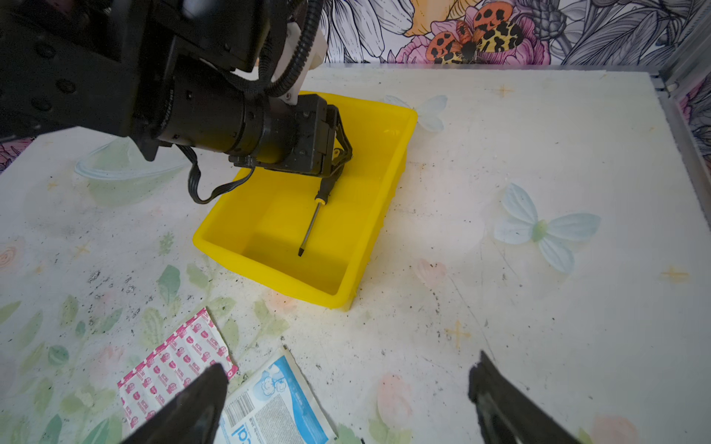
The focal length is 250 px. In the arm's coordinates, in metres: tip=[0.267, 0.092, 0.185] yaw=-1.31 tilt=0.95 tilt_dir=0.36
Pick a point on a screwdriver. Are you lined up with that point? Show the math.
Screwdriver: pixel (322, 191)
Where the gripper would land if lowered vertically: (372, 371)
Offset right in the image ≈ -0.055 m
Offset up in the image ≈ 0.198 m
Image right, in the arm's axes = (cos(yaw), sin(yaw)) = (cos(-1.31), sin(-1.31)) = (0.258, -0.966)
Image up, in the arm's axes = (-sin(yaw), cos(yaw)) = (0.966, 0.258)
Move = offset right × image right + offset up × image up = -0.055 × (0.258, -0.966) + 0.198 × (0.966, 0.258) = (0.177, 0.104) m
Target = tip + move = (0.267, 0.092) + (0.177, 0.104) = (0.444, 0.196) m
Distance to move = √(0.177² + 0.104²) = 0.205 m
Lined up (within 0.02 m)? 0.205 ≥ 0.02, so no
